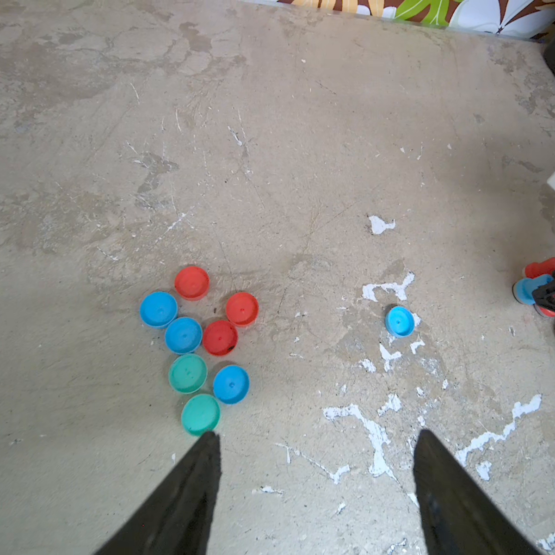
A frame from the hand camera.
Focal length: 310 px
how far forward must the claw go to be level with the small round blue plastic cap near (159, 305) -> 140 millimetres.
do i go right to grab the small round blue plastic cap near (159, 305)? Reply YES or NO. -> NO.
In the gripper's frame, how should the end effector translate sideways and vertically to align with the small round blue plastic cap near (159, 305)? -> Left 123 millimetres, down 41 millimetres.
